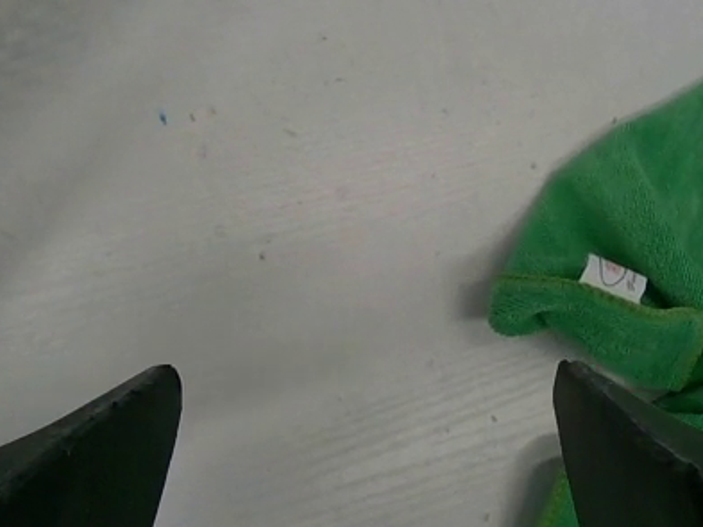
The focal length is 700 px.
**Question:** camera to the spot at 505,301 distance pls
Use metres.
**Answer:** ~0.257 m

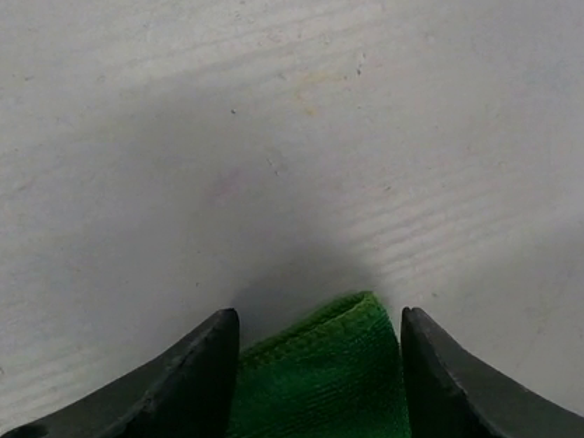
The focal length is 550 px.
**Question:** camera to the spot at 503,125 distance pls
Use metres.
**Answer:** ~0.156 m

